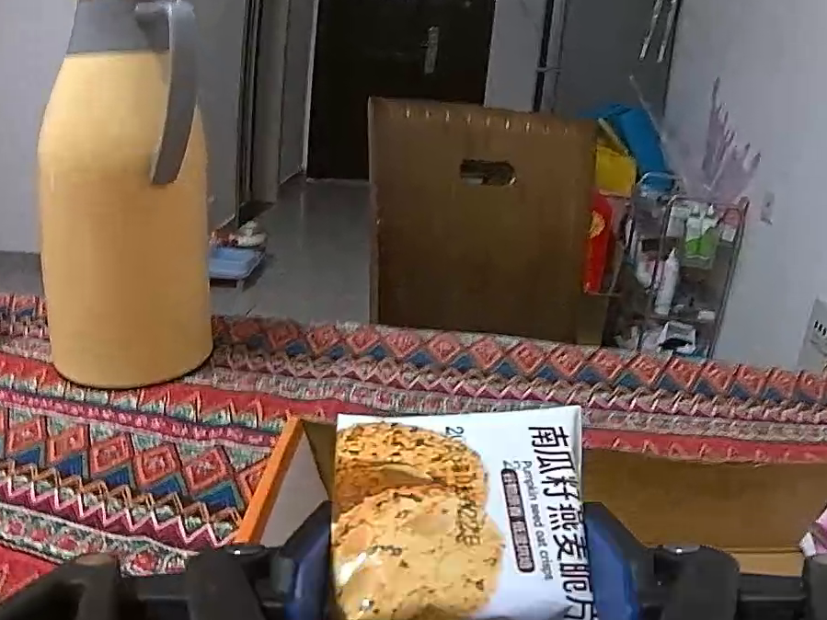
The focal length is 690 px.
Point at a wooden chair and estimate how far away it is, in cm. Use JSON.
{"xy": [481, 223], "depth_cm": 111.1}
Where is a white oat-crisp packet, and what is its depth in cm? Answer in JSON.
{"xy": [456, 525], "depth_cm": 13.6}
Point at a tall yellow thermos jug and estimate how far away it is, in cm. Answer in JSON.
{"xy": [125, 185], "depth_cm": 42.1}
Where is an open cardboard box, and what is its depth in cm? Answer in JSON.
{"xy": [714, 499], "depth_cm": 36.5}
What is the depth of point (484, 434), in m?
0.15
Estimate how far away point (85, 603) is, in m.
0.08
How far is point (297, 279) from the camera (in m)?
2.83
